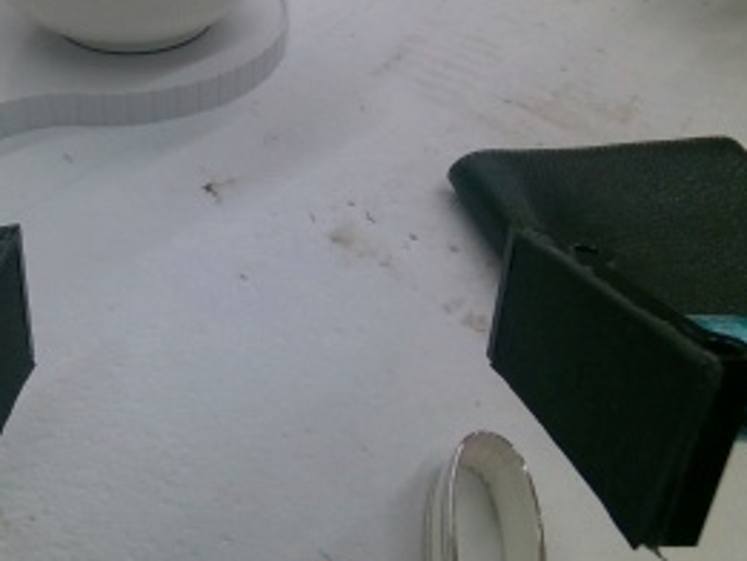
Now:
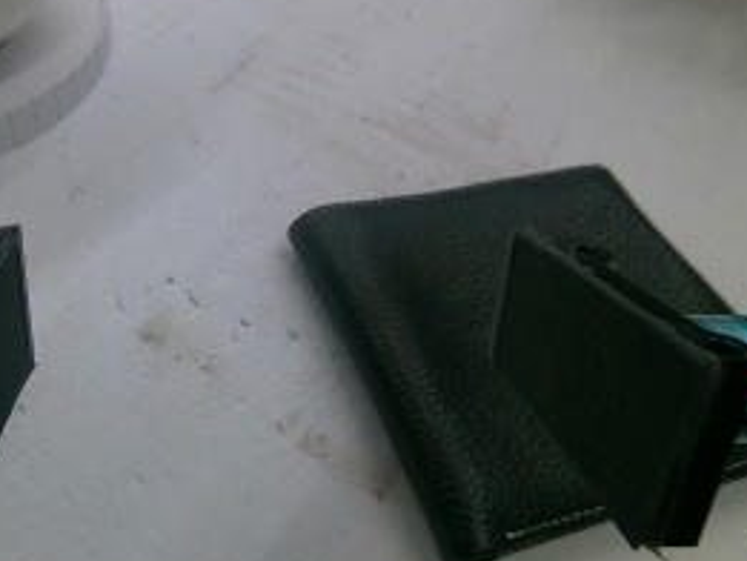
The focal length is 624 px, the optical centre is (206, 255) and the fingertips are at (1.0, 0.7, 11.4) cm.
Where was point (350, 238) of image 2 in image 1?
[505, 176]
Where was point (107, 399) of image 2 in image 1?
[308, 277]
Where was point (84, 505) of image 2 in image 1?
[297, 343]
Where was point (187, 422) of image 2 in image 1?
[372, 298]
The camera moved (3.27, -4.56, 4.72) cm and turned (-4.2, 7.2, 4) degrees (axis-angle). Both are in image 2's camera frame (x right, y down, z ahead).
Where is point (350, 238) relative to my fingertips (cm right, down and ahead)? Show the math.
Same point in image 1: (505, 176)
Lens distortion: small
Without the rotation = (505, 176) rotated by (4.2, -7.2, -4) degrees = (409, 117)
Shift in y = 117 - 238 = -121 px
Pixels from centre = 117 - 255 = -138 px
Depth = (focal length * move down - pixels from centre * move ahead) / shift = (624 * (-4.56) - (-138) * 4.72) / (-121) = (-2845.44 - (-651.36)) / (-121) = -2194.08 / (-121) = 18.1 cm
Right of the camera = (x - centre x) * depth / focal length = (350 - 206) * 18.1 / 624 = 4.2 cm
Down from the camera = (y - centre y) * depth / focal length = (238 - 255) * 18.1 / 624 = -0.5 cm
From the fingertips = (right, down, depth) - fingertips = (4.2, -0.5, 18.1) - (1.0, 0.7, 11.4) = (3.2, -1.2, 6.7) cm
If I closed now, would that point be between the fingertips? no
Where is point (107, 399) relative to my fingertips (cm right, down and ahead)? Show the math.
Same point in image 1: (308, 277)
Lens distortion: small
Without the rotation = (308, 277) rotated by (4.2, -7.2, -4) degrees = (228, 227)
Shift in y = 227 - 399 = -172 px
Pixels from centre = 227 - 255 = -28 px
Depth = (focal length * move down - pixels from centre * move ahead) / shift = (624 * (-4.56) - (-28) * 4.72) / (-172) = (-2845.44 - (-132.16)) / (-172) = -2713.28 / (-172) = 15.8 cm
Right of the camera = (x - centre x) * depth / focal length = (107 - 206) * 15.8 / 624 = -2.5 cm
Down from the camera = (y - centre y) * depth / focal length = (399 - 255) * 15.8 / 624 = 3.6 cm
From the fingertips = (right, down, depth) - fingertips = (-2.5, 3.6, 15.8) - (1.0, 0.7, 11.4) = (-3.5, 2.9, 4.4) cm
If I closed now, would that point be between the fingertips? no
